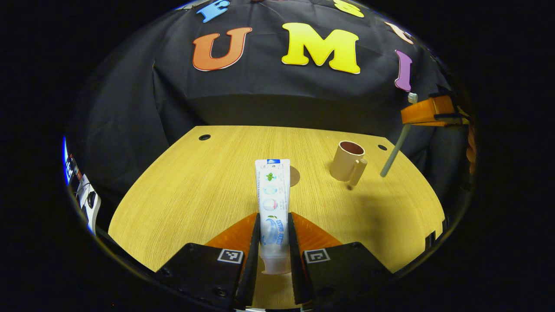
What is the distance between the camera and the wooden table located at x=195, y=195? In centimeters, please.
Depth: 26.2 centimeters.
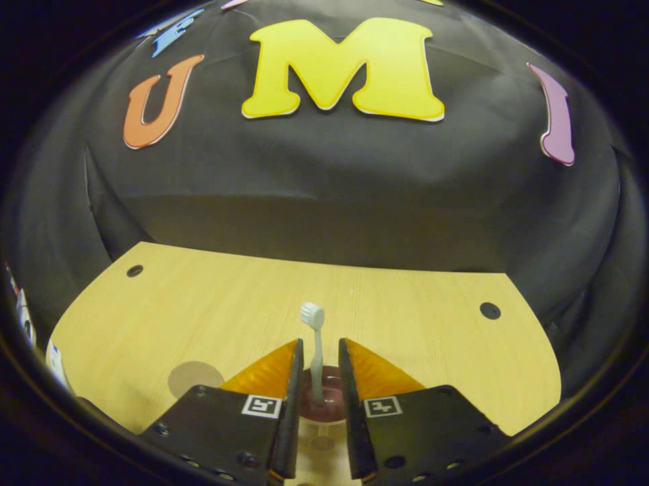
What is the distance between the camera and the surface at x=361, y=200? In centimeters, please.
Depth: 38.7 centimeters.
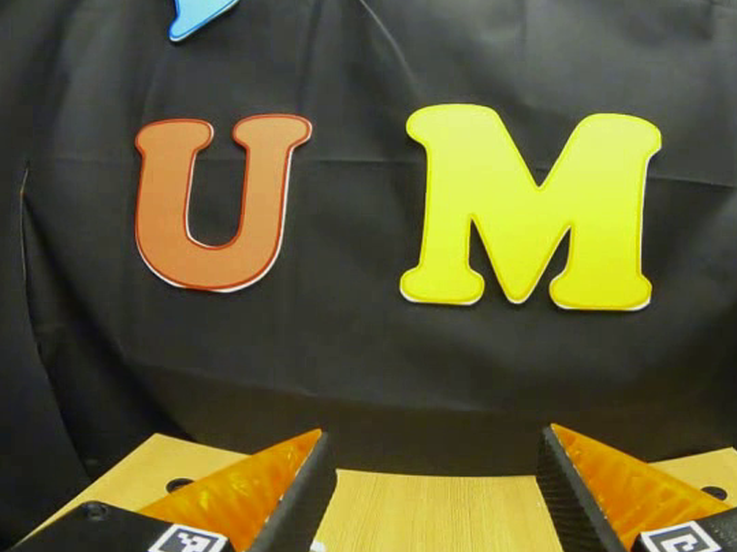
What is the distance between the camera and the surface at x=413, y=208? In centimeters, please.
Depth: 57.5 centimeters.
